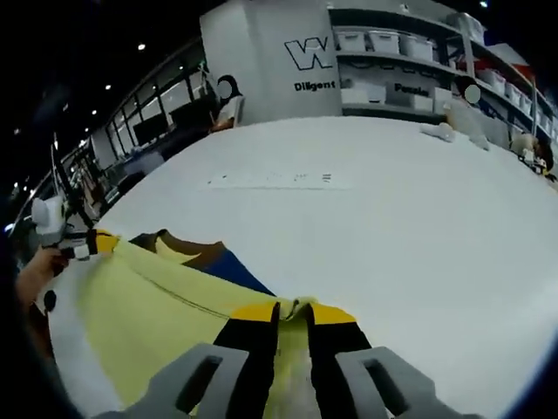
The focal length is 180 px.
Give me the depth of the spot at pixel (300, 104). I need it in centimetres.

Close to 206.0 cm.

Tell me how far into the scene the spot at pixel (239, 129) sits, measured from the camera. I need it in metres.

0.796 m.

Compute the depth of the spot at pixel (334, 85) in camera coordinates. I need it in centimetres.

179.9 cm from the camera.

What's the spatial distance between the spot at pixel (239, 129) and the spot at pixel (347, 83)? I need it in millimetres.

About 1528 mm apart.

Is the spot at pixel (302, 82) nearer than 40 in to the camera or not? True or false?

False

